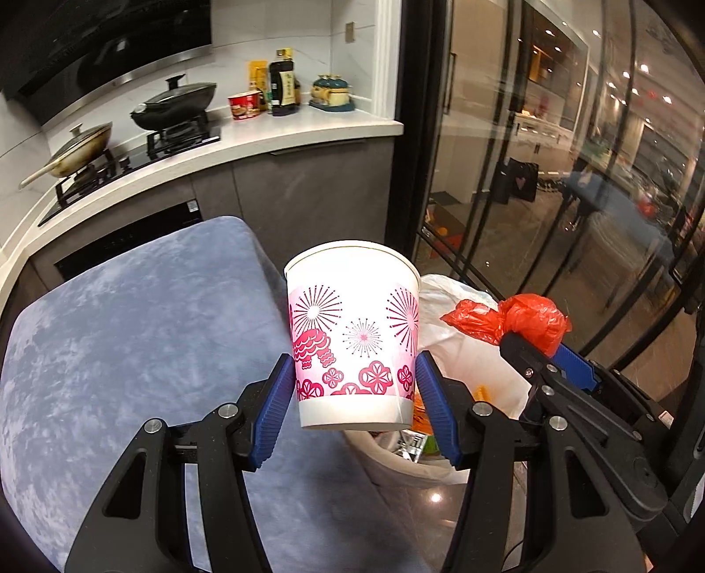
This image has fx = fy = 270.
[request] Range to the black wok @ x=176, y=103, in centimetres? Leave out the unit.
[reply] 53.2
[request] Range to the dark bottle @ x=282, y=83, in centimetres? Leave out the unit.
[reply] 72.1
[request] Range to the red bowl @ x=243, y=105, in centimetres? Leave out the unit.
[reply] 78.5
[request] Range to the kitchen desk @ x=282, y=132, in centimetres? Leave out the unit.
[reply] 64.4
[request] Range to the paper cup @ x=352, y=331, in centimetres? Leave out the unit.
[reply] 10.5
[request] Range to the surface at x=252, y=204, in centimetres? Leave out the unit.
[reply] 72.5
